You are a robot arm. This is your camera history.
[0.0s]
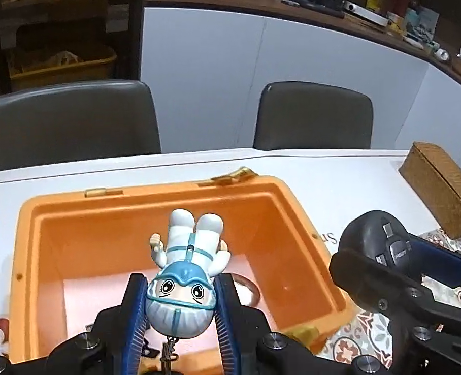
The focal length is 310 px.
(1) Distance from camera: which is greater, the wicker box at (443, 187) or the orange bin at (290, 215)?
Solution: wicker box
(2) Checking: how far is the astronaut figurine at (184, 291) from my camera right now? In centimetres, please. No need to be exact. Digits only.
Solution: 10
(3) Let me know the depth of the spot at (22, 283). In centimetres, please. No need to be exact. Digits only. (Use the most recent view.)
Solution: 20
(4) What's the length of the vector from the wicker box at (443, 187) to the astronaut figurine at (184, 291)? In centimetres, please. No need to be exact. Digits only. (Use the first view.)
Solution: 75
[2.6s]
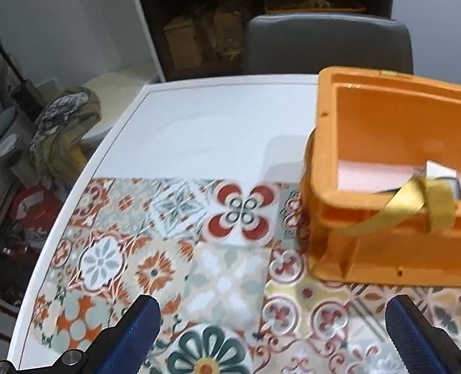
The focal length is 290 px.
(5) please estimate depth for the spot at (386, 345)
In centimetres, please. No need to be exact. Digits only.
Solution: 22
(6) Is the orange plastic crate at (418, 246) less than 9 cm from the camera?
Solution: no
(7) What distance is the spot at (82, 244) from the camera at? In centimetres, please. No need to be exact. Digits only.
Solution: 39
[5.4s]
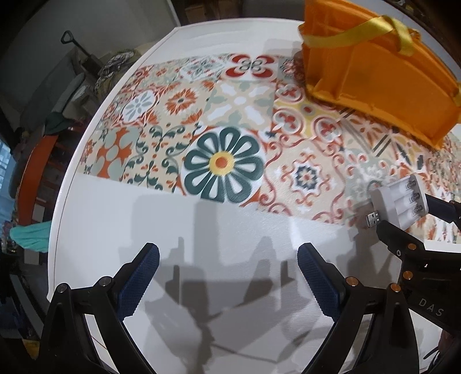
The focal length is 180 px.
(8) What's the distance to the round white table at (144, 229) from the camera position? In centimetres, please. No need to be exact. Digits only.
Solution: 18
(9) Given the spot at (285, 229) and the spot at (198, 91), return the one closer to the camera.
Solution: spot at (285, 229)
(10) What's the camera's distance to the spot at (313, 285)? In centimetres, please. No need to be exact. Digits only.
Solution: 8
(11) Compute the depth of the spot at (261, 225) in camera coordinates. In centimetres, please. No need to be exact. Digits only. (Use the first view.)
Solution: 39
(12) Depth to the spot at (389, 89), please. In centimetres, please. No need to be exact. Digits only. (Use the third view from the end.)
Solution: 139
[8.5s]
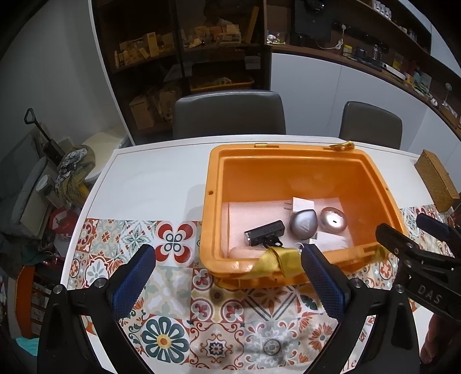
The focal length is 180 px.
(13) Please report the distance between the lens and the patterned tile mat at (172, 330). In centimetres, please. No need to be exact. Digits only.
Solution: 23
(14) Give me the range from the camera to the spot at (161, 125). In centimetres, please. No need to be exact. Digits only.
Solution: 103
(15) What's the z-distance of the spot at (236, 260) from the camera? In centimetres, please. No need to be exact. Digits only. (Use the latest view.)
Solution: 16
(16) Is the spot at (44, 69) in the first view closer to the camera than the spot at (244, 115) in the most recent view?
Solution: no
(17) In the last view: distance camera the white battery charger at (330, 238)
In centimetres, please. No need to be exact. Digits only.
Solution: 28
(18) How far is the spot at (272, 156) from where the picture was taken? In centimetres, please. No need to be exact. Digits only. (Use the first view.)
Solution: 67
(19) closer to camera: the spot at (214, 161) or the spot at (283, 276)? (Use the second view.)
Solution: spot at (283, 276)
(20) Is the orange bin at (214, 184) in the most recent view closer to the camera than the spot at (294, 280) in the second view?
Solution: yes
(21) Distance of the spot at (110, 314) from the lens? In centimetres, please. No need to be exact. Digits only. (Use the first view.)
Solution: 9
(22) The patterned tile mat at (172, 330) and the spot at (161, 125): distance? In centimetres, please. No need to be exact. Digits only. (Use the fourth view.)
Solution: 111
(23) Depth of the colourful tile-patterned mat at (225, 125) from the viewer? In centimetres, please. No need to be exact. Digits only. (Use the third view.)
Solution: 20
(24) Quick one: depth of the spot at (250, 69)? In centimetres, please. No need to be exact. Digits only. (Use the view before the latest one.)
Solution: 24
